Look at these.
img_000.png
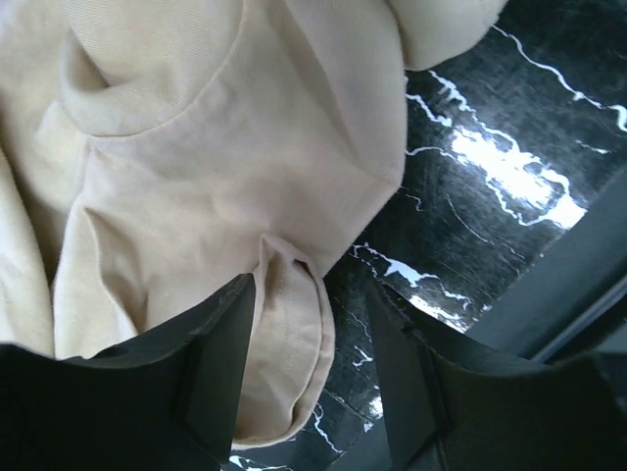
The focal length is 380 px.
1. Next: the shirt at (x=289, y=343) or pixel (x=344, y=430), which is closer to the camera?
shirt at (x=289, y=343)
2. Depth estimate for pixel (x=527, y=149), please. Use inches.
5.8
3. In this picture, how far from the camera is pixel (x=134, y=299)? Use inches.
7.0
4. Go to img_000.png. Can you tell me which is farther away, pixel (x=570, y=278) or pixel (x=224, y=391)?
pixel (x=570, y=278)
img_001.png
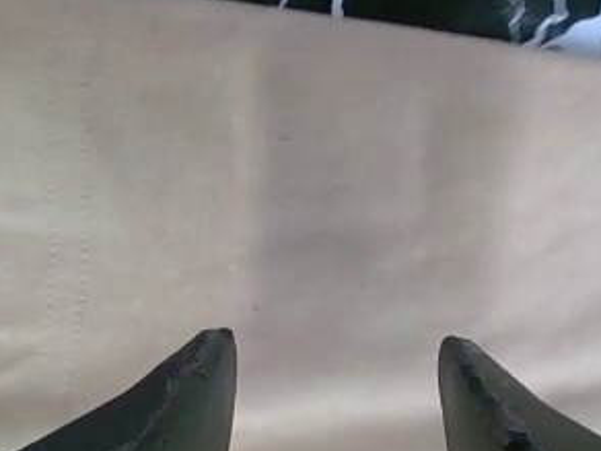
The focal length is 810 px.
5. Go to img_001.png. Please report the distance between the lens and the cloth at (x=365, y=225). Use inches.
6.8
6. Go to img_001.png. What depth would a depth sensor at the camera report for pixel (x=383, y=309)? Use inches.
7.0
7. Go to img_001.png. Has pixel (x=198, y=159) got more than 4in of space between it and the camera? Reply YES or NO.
YES.
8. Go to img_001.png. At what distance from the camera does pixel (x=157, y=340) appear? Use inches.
7.3
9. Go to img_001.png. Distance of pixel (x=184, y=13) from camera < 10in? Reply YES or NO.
YES.
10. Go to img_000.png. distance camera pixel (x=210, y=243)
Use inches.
6.8
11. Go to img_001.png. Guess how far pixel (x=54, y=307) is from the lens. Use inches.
7.3
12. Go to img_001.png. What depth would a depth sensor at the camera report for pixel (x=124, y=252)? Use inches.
7.1
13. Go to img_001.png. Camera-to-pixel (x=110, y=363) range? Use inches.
7.4
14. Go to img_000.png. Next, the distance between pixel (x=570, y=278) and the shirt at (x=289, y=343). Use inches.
4.9
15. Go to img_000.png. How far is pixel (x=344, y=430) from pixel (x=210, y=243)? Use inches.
4.9
